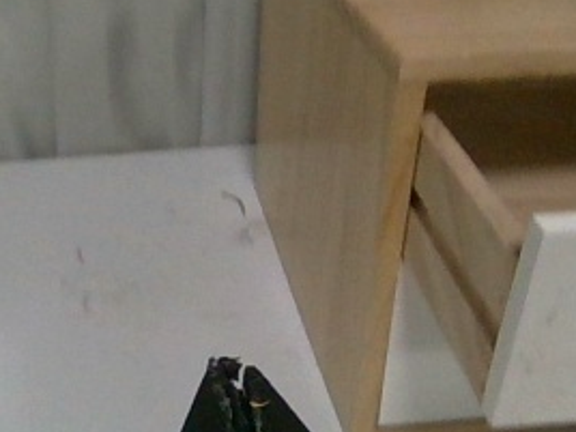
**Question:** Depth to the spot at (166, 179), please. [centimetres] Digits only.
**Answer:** 65.8

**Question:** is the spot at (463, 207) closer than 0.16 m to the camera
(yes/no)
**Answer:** No.

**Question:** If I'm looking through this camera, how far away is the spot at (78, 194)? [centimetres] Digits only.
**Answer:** 63.1

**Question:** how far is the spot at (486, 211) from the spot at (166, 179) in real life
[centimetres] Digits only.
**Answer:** 39.2

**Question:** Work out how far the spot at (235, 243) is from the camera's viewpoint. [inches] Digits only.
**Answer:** 23.3

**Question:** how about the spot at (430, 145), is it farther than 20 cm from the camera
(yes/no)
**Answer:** Yes.

